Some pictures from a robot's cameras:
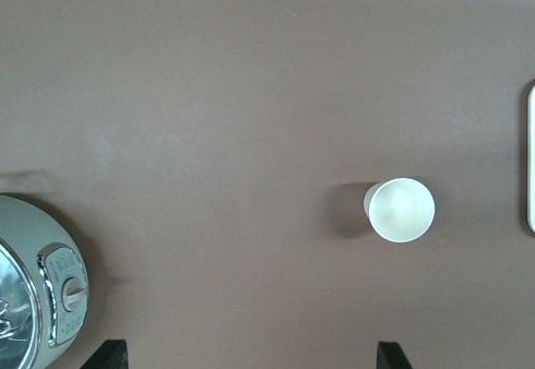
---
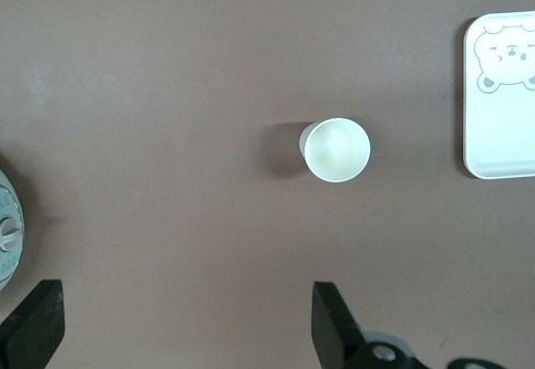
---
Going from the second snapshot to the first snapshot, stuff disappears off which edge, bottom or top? Bottom
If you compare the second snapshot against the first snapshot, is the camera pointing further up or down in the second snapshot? Down
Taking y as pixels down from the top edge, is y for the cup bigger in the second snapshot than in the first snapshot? No
